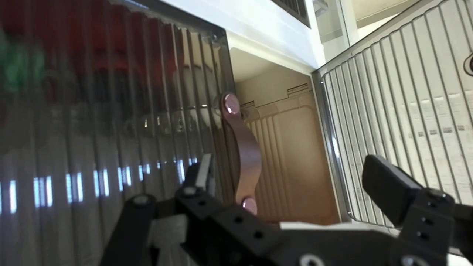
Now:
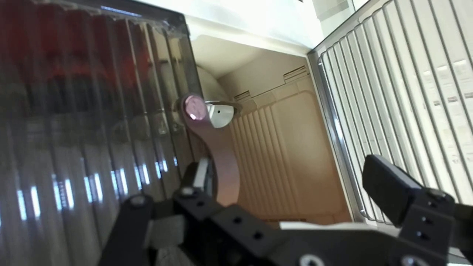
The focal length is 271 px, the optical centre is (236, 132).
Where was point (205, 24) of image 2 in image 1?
[238, 39]
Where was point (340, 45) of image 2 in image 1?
[341, 69]
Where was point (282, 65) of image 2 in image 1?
[287, 81]
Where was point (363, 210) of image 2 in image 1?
[350, 212]
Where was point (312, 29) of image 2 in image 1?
[317, 52]
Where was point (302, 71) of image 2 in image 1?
[304, 88]
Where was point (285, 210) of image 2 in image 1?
[278, 213]
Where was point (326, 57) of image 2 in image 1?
[328, 77]
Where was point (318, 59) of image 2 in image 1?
[320, 78]
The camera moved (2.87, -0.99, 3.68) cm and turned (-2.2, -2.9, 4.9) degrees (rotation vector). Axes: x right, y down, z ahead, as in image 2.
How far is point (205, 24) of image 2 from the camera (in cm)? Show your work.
In image 1: (238, 39)
Lens distortion: small
Corrected for the turn = (238, 39) rotated by (2.2, 2.9, -4.9) degrees = (243, 27)
Disparity in x = 243 - 205 = 38 px
Pixels from centre = 243 - 236 = 7 px
Depth = (focal length · move right - pixels from centre · move ahead) / disparity = (271 · 2.87 - 7 · 3.68) / 38 = (777.77 - 25.76) / 38 = 752.01 / 38 = 19.8 cm
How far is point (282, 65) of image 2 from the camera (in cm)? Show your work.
In image 1: (287, 81)
Lens distortion: small
Corrected for the turn = (287, 81) rotated by (2.2, 2.9, -4.9) degrees = (297, 65)
Disparity in x = 297 - 282 = 15 px
Pixels from centre = 297 - 236 = 61 px
Depth = (focal length · move right - pixels from centre · move ahead) / disparity = (271 · 2.87 - 61 · 3.68) / 15 = (777.77 - 224.48) / 15 = 553.29 / 15 = 36.9 cm
